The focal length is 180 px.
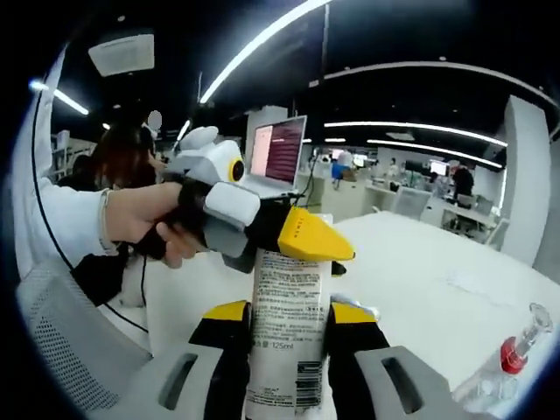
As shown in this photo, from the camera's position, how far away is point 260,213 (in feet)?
0.348

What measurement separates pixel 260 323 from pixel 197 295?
25.8cm

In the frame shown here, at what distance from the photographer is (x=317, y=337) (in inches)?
3.34

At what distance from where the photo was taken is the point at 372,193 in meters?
2.460

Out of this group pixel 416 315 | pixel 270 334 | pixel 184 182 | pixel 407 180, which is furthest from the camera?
pixel 407 180

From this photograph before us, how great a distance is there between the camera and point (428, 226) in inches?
31.15

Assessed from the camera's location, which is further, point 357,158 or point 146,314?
point 357,158

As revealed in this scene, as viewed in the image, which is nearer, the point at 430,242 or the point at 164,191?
the point at 164,191

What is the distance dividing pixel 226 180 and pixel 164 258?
0.301 ft

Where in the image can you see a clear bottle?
[512,359]

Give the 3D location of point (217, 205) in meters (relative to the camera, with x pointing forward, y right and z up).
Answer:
(0.099, -0.041, 0.008)

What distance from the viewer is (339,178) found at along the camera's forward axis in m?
2.939

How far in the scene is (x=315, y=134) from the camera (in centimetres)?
504.2

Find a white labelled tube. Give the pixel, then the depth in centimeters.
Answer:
(284, 337), 8.5 centimeters

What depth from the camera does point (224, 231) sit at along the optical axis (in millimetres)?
112

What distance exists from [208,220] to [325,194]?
3.052 m

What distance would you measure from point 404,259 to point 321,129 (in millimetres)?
5282

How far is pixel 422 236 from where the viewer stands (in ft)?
2.093

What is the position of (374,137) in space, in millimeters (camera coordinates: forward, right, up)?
(4801, 2550, 2443)
